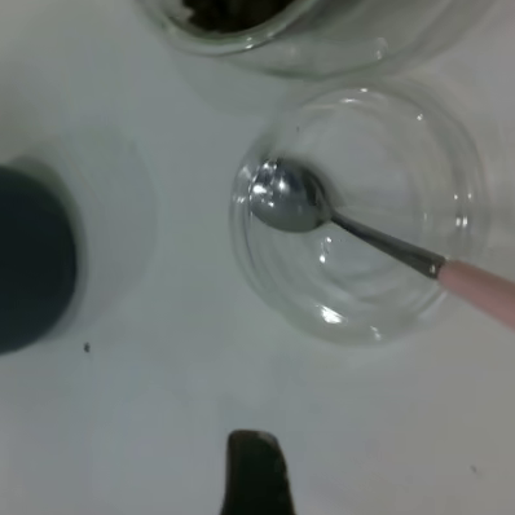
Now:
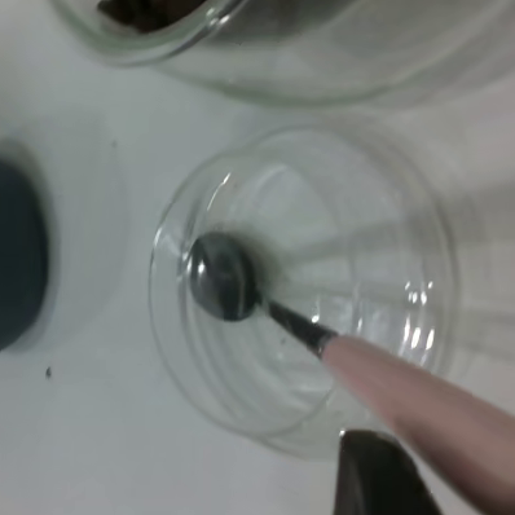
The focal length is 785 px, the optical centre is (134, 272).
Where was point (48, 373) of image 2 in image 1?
[86, 348]
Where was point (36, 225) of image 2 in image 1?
[65, 225]
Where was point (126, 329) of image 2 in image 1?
[161, 295]
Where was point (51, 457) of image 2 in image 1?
[95, 423]
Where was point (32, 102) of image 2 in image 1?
[47, 125]
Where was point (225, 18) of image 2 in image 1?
[309, 11]
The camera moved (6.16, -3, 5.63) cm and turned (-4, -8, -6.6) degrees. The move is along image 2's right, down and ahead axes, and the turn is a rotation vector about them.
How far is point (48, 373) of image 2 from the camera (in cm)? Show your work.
Same point in image 1: (86, 348)
Lens distortion: small
With the camera's turn undone = (86, 348) rotated by (4, 8, 6.6) degrees = (190, 293)
Parallax in x = 190 − 48 = 142 px
Pixels from centre = 190 − 134 = 56 px
Depth = (focal length × move right − pixels from centre × move ahead) / parallax = (785 × 6.16 − 56 × 5.63) / 142 = (4835.6 − 315.28) / 142 = 4520.32 / 142 = 31.8 cm
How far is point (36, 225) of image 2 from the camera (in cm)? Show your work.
Same point in image 1: (65, 225)
Lens distortion: small
With the camera's turn undone = (65, 225) rotated by (4, 8, 6.6) degrees = (184, 169)
Parallax in x = 184 − 36 = 148 px
Pixels from centre = 184 − 134 = 50 px
Depth = (focal length × move right − pixels from centre × move ahead) / parallax = (785 × 6.16 − 50 × 5.63) / 148 = (4835.6 − 281.5) / 148 = 4554.1 / 148 = 30.8 cm
